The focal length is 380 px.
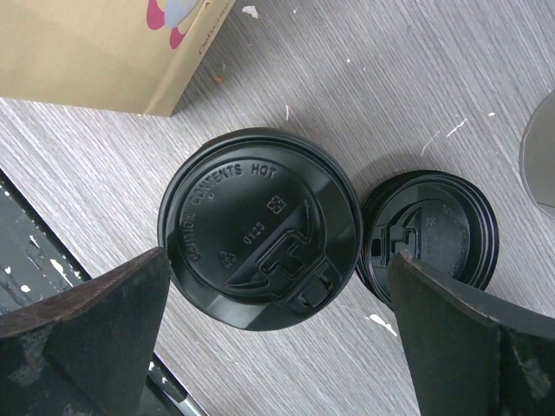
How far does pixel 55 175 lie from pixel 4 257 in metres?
0.069

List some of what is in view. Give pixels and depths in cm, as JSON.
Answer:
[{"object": "lidded cup", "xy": [258, 227], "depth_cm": 15.4}, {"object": "tabletop", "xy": [442, 78], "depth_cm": 24.4}, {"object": "bag", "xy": [52, 43], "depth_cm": 8.7}]

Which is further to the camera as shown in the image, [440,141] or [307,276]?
[440,141]

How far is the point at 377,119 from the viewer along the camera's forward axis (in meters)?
0.248

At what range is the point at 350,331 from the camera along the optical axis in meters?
0.276

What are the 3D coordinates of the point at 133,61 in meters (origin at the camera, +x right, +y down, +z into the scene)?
(-0.052, -0.053, 0.136)

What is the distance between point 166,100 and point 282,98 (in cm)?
7.3

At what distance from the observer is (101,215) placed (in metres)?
0.255

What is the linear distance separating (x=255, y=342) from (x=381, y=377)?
10.2 centimetres

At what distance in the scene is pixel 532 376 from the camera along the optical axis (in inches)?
2.45

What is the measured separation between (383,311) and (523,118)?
0.165 metres

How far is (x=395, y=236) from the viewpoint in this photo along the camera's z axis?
23.3 centimetres

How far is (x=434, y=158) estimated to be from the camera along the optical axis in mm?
253

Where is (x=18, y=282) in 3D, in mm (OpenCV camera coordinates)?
(-180, 52, 262)

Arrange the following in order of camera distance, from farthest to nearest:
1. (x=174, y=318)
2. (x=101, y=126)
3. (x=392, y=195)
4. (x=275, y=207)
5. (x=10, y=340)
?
(x=174, y=318) > (x=101, y=126) > (x=392, y=195) > (x=275, y=207) > (x=10, y=340)

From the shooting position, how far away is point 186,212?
0.504 ft

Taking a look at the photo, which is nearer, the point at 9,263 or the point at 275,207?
the point at 275,207

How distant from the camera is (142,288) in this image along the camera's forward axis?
0.400ft
